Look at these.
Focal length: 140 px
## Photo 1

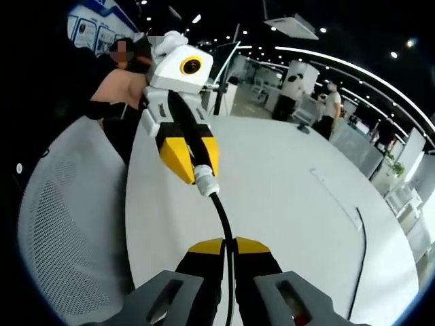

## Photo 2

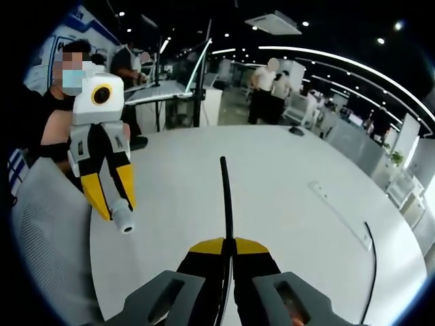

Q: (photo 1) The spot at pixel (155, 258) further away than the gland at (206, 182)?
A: Yep.
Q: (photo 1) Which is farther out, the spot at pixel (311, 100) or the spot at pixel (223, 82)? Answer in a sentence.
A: Of the pair the spot at pixel (311, 100) and the spot at pixel (223, 82), the one farther out is the spot at pixel (311, 100).
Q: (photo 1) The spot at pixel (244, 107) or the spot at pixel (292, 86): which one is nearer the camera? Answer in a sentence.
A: Looking at the spot at pixel (244, 107) and the spot at pixel (292, 86), what sits nearer the lens is the spot at pixel (292, 86).
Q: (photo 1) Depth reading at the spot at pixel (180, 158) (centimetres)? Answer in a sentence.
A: The camera is separated from the spot at pixel (180, 158) by 13.8 centimetres.
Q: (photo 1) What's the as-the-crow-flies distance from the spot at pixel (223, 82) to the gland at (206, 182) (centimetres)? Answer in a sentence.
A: A string stretched from the spot at pixel (223, 82) to the gland at (206, 182) would measure 74.0 centimetres.
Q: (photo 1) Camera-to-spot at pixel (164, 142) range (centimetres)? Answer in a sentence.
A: From where the picture was taken, the spot at pixel (164, 142) is about 13.7 centimetres away.
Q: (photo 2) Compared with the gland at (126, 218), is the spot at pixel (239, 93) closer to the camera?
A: Nope.
